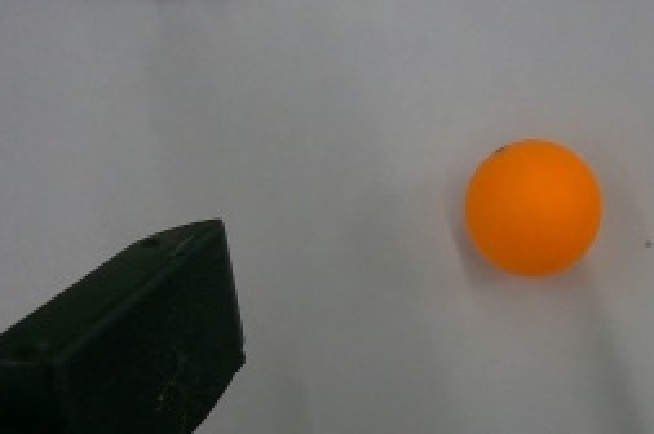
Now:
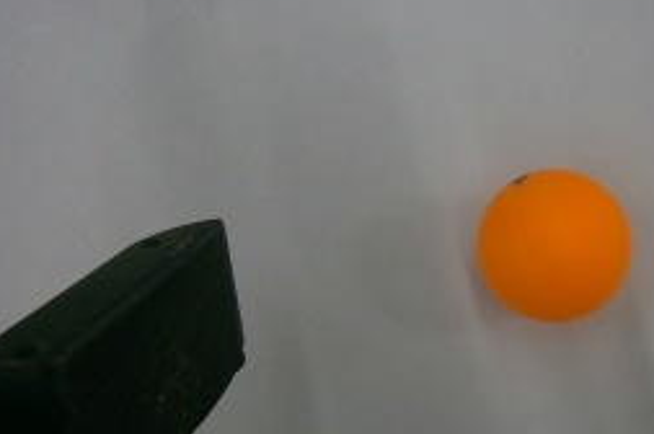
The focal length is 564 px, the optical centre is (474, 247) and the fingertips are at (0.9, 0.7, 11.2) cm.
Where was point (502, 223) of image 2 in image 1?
[487, 189]
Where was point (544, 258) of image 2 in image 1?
[523, 215]
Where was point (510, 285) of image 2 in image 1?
[495, 246]
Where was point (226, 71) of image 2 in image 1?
[232, 68]
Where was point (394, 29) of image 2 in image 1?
[385, 27]
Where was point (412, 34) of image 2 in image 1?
[401, 31]
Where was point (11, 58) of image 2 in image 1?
[28, 60]
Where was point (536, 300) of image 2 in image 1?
[517, 256]
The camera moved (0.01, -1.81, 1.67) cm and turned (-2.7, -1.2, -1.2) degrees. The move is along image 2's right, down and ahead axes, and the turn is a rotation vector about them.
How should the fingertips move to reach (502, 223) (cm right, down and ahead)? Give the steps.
Same point in image 1: (487, 189)
Lens distortion: small
Without the rotation = (487, 189) rotated by (2.7, 1.2, 1.2) degrees = (500, 162)
Parallax in y = 162 - 223 = -61 px
Pixels from centre = 162 - 247 = -85 px
Depth = (focal length * move down - pixels from centre * move ahead) / parallax = (564 * (-1.81) - (-85) * 1.67) / (-61) = (-1020.84 - (-141.95)) / (-61) = -878.89 / (-61) = 14.4 cm
Right of the camera = (x - centre x) * depth / focal length = (502 - 474) * 14.4 / 564 = 0.7 cm
Down from the camera = (y - centre y) * depth / focal length = (223 - 247) * 14.4 / 564 = -0.6 cm
From the fingertips = (right, down, depth) - fingertips = (0.7, -0.6, 14.4) - (0.9, 0.7, 11.2) = (-0.2, -1.3, 3.2) cm
Between the fingers? no
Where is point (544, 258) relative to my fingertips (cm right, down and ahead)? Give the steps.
Same point in image 1: (523, 215)
Lens distortion: small
Without the rotation = (523, 215) rotated by (2.7, 1.2, 1.2) degrees = (536, 189)
Parallax in y = 189 - 258 = -69 px
Pixels from centre = 189 - 247 = -58 px
Depth = (focal length * move down - pixels from centre * move ahead) / parallax = (564 * (-1.81) - (-58) * 1.67) / (-69) = (-1020.84 - (-96.86)) / (-69) = -923.98 / (-69) = 13.4 cm
Right of the camera = (x - centre x) * depth / focal length = (544 - 474) * 13.4 / 564 = 1.7 cm
Down from the camera = (y - centre y) * depth / focal length = (258 - 247) * 13.4 / 564 = 0.3 cm
From the fingertips = (right, down, depth) - fingertips = (1.7, 0.3, 13.4) - (0.9, 0.7, 11.2) = (0.8, -0.4, 2.2) cm
Between the fingers? no
